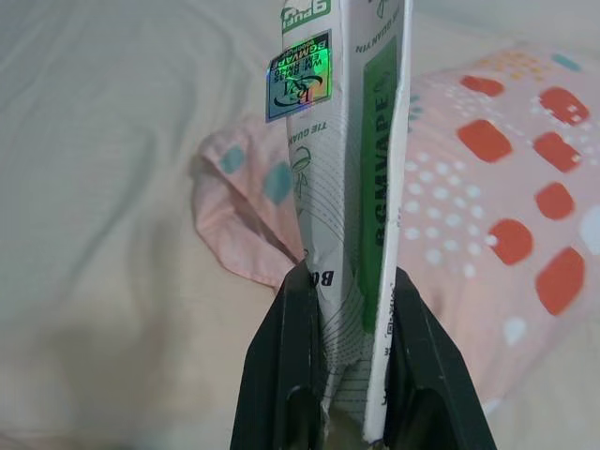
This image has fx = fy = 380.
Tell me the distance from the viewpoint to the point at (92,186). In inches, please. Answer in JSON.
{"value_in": 17.6}

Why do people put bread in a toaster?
People put bread in a toaster to make it warm, brown and crisp.

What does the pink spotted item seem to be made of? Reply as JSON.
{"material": "fabric"}

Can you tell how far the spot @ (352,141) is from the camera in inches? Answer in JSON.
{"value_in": 3.7}

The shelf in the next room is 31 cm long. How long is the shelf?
The shelf is 31 cm long.

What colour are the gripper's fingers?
The gripper's fingers are black.

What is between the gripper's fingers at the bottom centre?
A printed packet

